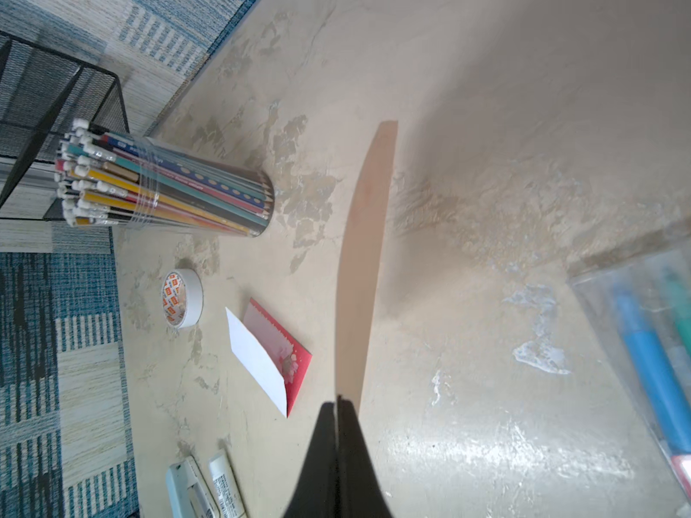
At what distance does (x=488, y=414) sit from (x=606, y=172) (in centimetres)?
17.8

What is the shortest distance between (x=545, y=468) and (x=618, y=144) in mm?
209

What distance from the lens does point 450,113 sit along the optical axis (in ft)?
0.81

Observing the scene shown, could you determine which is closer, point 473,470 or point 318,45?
point 473,470

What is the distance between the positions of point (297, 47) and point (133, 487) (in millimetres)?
901

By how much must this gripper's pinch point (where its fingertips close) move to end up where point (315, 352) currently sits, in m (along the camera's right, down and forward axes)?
(-0.031, 0.048, 0.233)

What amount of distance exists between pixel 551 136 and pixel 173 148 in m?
0.32

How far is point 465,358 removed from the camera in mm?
240

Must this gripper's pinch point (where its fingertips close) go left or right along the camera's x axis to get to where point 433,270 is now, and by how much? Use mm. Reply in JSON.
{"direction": "right", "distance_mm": 79}

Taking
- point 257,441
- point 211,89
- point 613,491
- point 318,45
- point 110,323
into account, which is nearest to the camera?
point 613,491

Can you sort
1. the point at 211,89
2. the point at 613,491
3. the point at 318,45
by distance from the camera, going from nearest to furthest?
the point at 613,491 < the point at 318,45 < the point at 211,89

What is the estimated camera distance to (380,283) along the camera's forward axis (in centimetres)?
28.1

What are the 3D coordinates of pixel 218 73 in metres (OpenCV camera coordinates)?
(-0.193, -0.264, 0.433)

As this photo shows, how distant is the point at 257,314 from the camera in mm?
383

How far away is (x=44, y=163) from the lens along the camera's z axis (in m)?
0.58

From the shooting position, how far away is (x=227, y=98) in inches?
16.53

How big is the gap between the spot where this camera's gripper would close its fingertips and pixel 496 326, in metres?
0.18

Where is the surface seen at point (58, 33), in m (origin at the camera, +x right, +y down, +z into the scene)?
(-0.408, -0.300, 0.396)

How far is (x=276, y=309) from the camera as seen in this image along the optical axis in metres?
0.36

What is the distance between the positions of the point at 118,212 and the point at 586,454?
389 millimetres

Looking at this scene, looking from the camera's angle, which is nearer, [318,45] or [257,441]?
[318,45]

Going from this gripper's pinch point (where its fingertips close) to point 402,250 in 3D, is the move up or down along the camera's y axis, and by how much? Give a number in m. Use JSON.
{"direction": "up", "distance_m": 0.057}

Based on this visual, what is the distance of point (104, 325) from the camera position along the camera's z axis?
2.244 ft

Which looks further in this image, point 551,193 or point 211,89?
point 211,89

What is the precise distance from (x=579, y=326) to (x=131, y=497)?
912 mm

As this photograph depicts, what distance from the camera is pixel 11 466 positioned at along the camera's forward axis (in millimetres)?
528

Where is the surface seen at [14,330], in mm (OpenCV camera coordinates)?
(-668, 135, 566)
